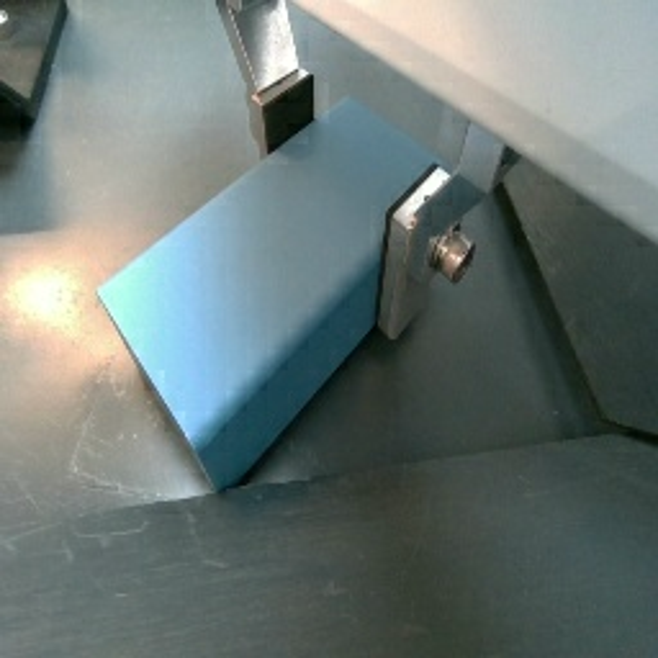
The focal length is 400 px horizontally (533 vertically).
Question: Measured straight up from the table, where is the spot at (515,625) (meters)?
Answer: 0.046

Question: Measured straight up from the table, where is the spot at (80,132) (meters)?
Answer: 0.000

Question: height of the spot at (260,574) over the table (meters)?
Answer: 0.031

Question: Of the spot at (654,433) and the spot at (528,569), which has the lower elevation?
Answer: spot at (654,433)

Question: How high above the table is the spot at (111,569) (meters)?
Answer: 0.025

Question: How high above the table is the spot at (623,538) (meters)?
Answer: 0.036

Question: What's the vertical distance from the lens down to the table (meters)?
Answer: 0.120

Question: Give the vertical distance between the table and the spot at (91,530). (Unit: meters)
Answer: 0.016

